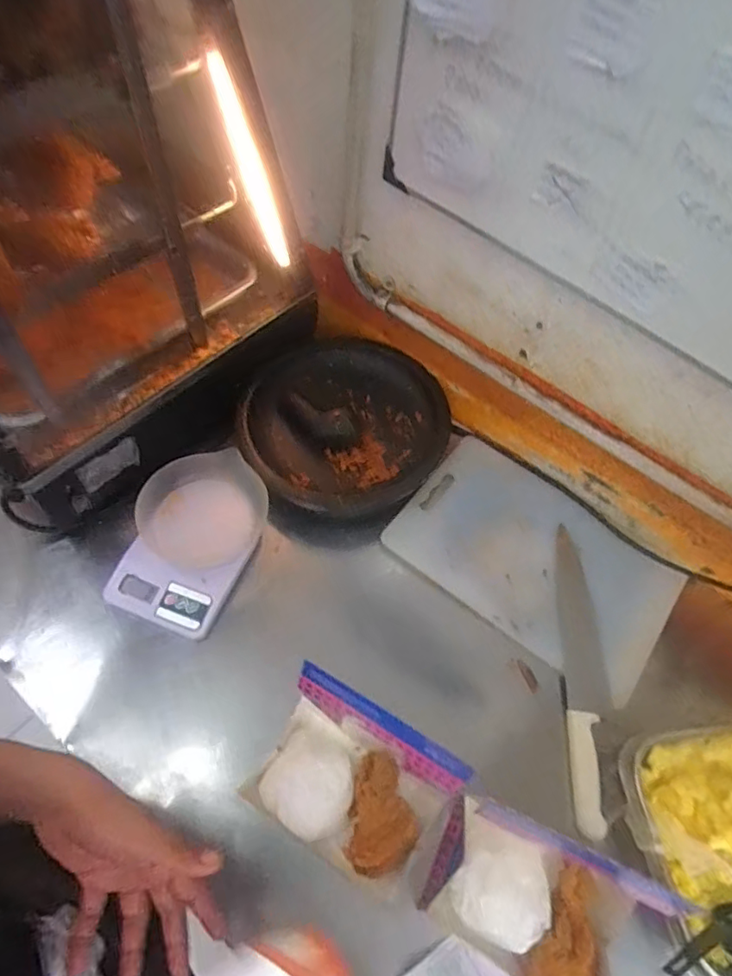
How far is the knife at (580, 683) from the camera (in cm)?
67.3
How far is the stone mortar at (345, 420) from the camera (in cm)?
82.3
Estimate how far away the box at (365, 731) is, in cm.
53.8
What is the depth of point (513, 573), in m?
0.747
